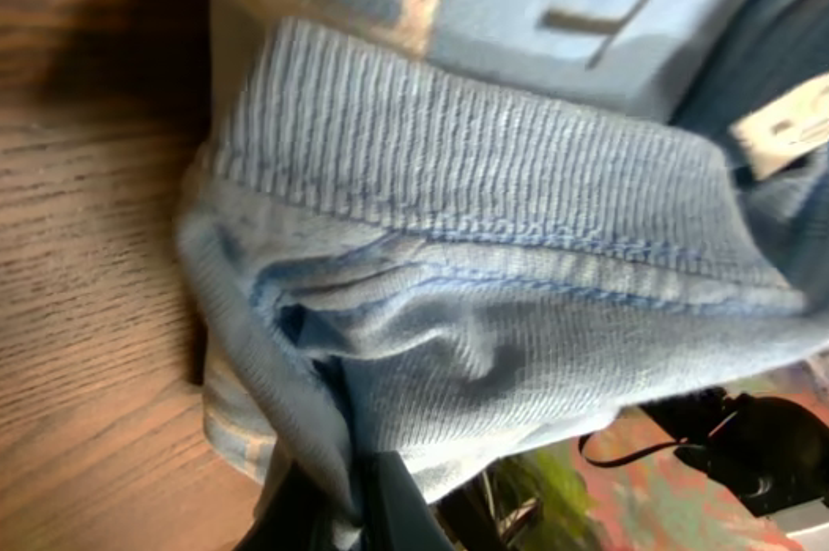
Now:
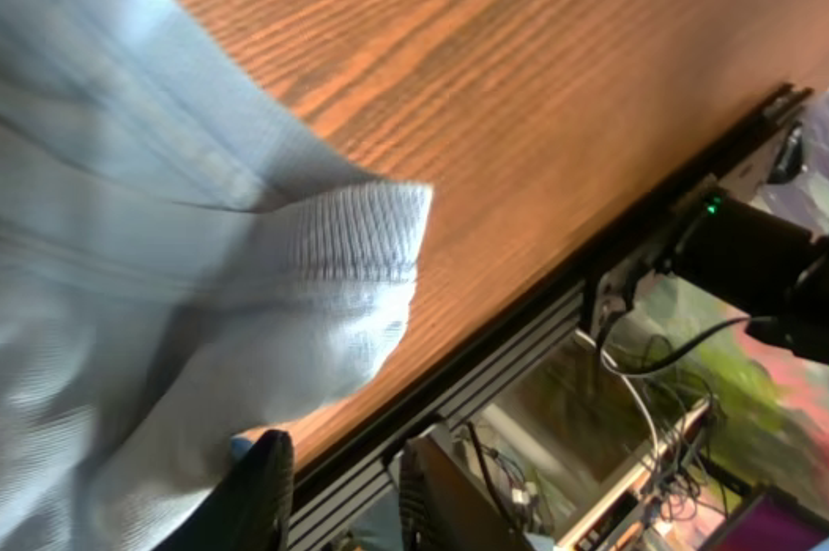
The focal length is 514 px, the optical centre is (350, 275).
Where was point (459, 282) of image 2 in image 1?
hidden
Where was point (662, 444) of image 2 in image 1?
[500, 526]
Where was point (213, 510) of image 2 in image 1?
on the gripper
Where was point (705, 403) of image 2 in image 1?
[534, 502]
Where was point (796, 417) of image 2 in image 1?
[596, 528]
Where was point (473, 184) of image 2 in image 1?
hidden
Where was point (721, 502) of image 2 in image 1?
out of view
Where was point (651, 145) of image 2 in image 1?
hidden
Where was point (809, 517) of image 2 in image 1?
out of view
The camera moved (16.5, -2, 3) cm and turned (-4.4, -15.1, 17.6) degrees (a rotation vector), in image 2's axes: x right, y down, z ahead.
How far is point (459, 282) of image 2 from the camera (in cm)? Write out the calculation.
Match in image 1: hidden, so can't triangulate
Estimated depth ≈ 27.9 cm
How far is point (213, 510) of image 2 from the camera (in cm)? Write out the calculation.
Match in image 1: it moves with the camera, so can't triangulate
Estimated depth ≈ 6.3 cm
